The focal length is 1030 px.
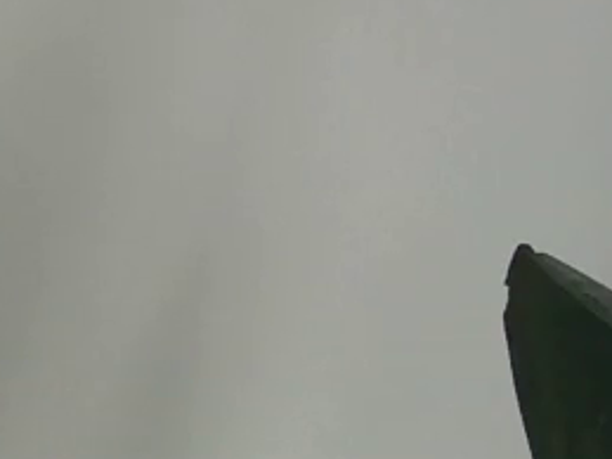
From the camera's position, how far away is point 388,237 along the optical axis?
0.425m

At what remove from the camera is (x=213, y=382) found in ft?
1.230

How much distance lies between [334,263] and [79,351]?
4.35 inches

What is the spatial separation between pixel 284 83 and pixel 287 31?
0.022m

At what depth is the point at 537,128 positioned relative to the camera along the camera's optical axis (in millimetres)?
478

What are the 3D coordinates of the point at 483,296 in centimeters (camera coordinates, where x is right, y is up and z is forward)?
(7.4, -2.8, 44.8)

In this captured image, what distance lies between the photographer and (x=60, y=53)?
0.358m

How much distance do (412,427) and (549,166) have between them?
14.1 centimetres

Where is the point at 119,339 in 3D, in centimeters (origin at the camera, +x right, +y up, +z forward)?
(-6.6, -3.8, 35.8)

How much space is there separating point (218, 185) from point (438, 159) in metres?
0.108

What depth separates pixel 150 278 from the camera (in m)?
0.366

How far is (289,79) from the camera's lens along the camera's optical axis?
40.9 centimetres

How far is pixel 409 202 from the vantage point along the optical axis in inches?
17.06

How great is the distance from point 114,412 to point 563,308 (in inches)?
9.90

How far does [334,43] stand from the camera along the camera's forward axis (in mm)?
422

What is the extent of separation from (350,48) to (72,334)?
0.552 feet

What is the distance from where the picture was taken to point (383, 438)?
41.2 centimetres

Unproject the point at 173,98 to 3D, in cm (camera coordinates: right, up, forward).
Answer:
(-5.0, 4.9, 37.9)
